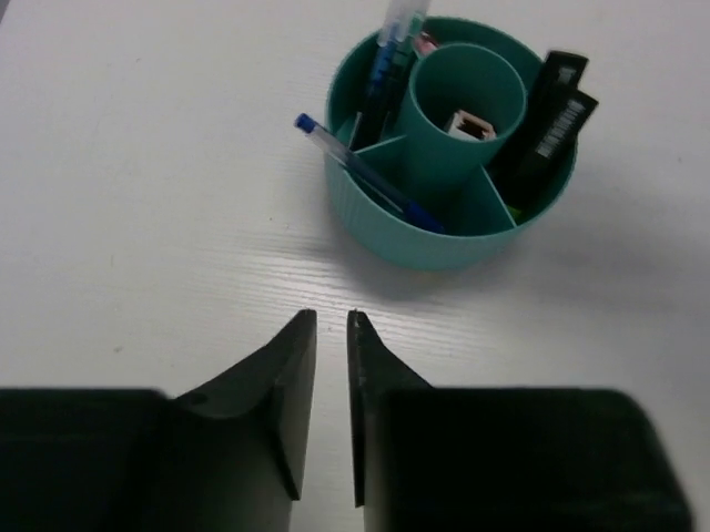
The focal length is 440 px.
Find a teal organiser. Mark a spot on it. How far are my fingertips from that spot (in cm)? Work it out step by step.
Where the fingertips would meet: at (330, 319), depth ≈ 14.9 cm
Teal organiser: at (482, 71), depth ≈ 24.5 cm
Ahead = object depth - fingertip depth = 24.5 - 14.9 = 9.6 cm
Right of the fingertips ≈ 8.2 cm
Down from the fingertips ≈ -13.0 cm
Distance = √(ahead² + right² + down²) = √(9.6² + 8.2² + (-13.0)²) = 18.1 cm
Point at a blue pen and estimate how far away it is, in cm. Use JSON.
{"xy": [401, 200], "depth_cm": 25.7}
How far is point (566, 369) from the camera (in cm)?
31.0
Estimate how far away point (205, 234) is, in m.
0.323
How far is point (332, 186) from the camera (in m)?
0.283
